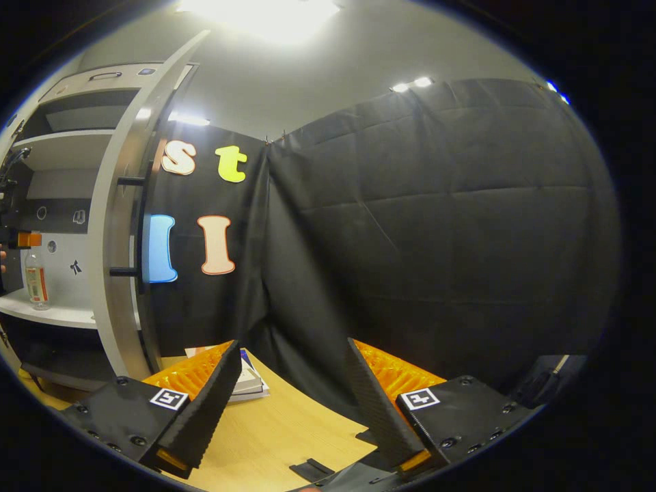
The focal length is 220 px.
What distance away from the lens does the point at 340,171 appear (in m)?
0.87

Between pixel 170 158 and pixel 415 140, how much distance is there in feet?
3.49

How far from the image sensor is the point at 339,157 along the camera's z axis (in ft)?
2.88

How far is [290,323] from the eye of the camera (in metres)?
0.94

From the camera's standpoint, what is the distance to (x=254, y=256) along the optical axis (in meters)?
1.06

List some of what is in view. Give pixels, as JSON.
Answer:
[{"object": "wooden table", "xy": [279, 430]}]

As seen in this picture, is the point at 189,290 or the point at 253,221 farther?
the point at 253,221

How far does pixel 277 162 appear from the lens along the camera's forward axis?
113.4 cm

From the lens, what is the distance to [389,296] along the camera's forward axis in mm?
725

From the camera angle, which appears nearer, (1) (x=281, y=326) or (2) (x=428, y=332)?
(2) (x=428, y=332)

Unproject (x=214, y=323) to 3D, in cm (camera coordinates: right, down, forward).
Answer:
(-49.9, 40.3, 81.9)

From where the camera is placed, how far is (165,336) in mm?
613

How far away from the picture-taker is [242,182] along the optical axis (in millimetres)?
1071

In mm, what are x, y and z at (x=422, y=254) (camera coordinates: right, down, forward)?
(315, 30, 665)

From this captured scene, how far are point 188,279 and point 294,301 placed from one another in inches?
19.11

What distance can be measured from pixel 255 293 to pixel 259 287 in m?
0.04

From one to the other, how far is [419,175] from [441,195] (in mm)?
113
